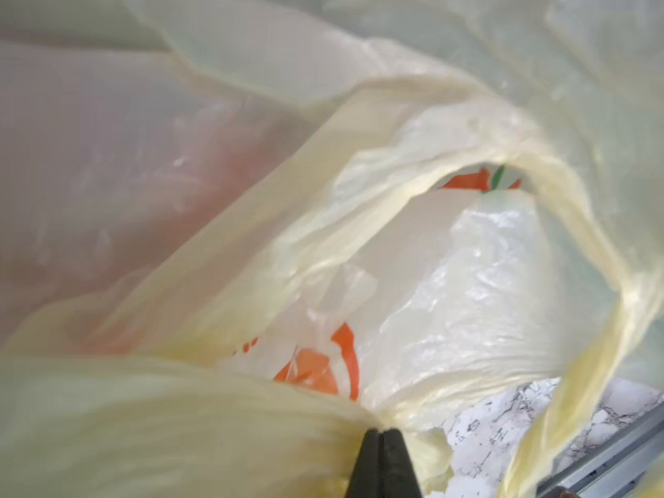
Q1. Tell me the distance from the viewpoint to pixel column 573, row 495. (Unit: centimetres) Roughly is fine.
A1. 26 cm

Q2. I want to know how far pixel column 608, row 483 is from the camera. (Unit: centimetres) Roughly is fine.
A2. 27 cm

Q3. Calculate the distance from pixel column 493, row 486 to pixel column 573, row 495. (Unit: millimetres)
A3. 75 mm

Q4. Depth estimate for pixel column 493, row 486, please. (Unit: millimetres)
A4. 254 mm

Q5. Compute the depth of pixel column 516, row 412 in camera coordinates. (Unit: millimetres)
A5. 258 mm

